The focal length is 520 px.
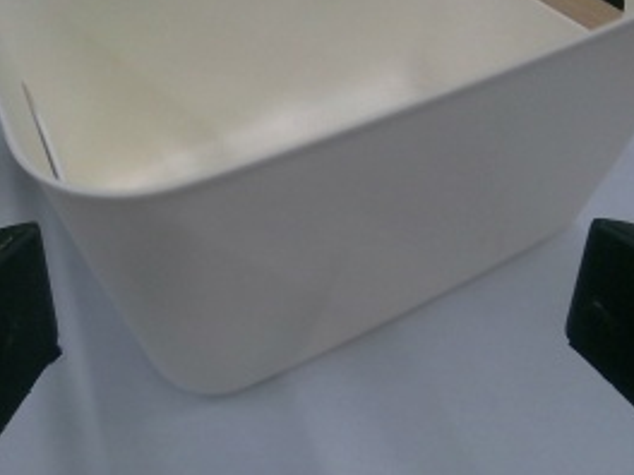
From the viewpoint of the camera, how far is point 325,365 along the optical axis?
0.810 ft

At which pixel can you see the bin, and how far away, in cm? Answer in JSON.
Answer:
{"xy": [342, 224], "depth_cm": 16.1}

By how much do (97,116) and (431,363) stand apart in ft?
0.70

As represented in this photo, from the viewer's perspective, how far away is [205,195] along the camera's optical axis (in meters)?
0.12

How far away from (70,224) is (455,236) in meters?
0.14

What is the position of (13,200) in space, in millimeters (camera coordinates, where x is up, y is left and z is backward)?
(23, 190, -311)

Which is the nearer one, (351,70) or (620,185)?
(620,185)

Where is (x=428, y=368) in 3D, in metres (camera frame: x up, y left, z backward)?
(-0.061, -0.051, -0.247)

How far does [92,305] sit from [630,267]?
250mm

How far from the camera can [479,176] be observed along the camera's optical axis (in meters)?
0.18

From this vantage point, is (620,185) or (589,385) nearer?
(589,385)

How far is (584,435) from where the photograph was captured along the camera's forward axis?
0.23m

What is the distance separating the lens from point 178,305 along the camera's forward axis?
0.16 metres

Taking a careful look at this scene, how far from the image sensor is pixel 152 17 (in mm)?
265

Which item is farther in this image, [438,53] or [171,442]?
[438,53]

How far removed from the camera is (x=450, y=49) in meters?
0.34

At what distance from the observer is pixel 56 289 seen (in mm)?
272

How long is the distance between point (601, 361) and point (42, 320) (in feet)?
0.29
